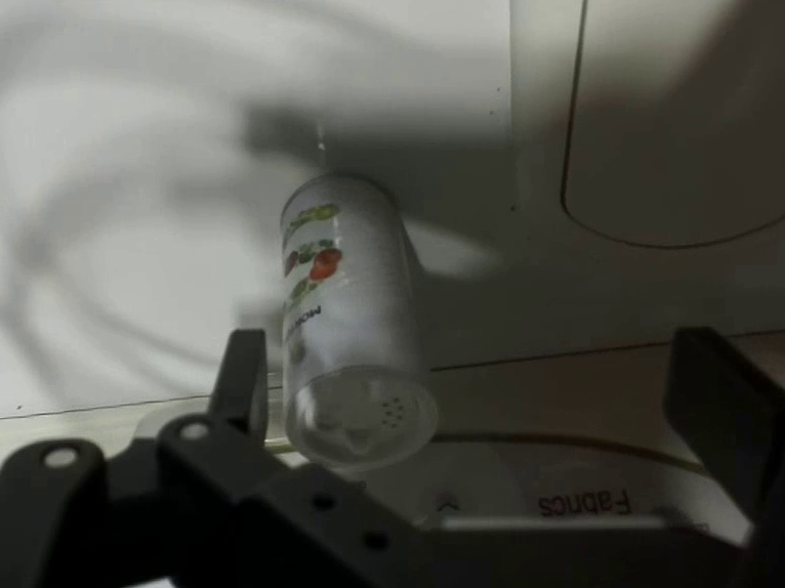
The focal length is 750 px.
The width of the white cylindrical shaker near 347,298 is 1.5 in.
In this image, the depth of the white cylindrical shaker near 347,298 is roughly 8.1 in.
